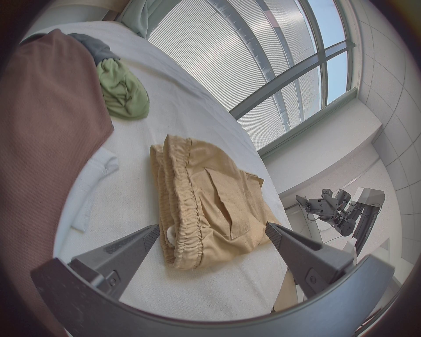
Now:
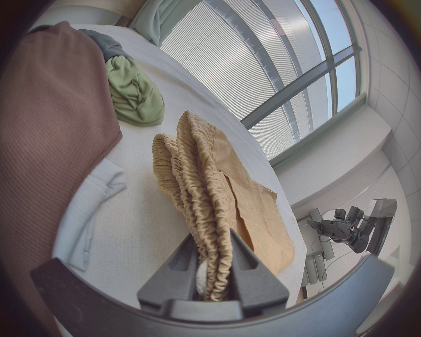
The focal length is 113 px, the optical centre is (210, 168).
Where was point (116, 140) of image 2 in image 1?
[109, 133]
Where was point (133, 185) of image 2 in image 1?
[124, 167]
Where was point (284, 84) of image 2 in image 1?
[275, 74]
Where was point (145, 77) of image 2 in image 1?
[132, 77]
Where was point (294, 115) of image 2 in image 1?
[285, 106]
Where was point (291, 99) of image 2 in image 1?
[282, 89]
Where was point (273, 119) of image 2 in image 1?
[263, 109]
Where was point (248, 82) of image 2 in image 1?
[239, 72]
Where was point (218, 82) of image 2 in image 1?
[208, 72]
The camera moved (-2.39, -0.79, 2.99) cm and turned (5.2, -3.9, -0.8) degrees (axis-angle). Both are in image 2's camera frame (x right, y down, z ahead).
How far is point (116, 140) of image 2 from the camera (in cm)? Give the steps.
Match in image 1: (109, 133)
Lens distortion: too large to triangulate
Depth by eye ~ 9.6 cm
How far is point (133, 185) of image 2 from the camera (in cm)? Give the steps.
Match in image 1: (124, 167)
Lens distortion: too large to triangulate
Depth by eye ~ 9.6 cm
